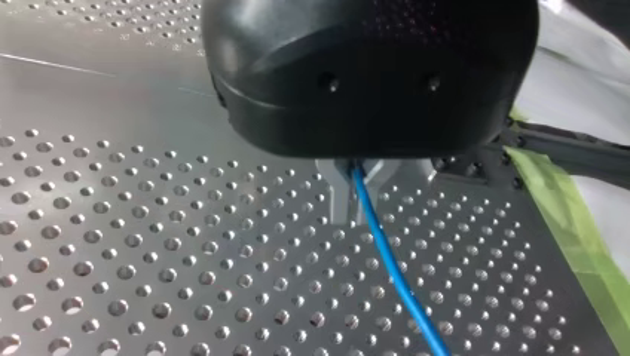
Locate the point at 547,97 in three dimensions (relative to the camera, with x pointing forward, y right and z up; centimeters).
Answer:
(52.9, 26.5, 11.1)

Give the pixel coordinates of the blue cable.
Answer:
[385,251]

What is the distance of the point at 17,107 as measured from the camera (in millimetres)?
282

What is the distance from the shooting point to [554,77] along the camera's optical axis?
1.900 ft

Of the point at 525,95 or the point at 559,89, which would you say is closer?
the point at 525,95

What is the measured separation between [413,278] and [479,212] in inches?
3.81

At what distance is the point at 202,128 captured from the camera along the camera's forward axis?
0.32m

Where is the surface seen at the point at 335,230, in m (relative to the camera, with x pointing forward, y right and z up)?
(0.292, 0.010, -0.025)

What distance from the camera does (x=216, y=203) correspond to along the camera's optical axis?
0.28 m

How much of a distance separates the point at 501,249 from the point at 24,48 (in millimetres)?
369

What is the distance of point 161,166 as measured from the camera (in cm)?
28.5

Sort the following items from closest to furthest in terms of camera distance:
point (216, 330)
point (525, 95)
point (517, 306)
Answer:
point (216, 330) < point (517, 306) < point (525, 95)

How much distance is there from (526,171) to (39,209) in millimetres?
370

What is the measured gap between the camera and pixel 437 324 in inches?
10.53

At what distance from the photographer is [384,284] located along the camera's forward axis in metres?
0.28

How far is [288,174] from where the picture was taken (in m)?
0.32

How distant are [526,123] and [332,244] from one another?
29.6 centimetres

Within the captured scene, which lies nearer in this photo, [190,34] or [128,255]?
[128,255]
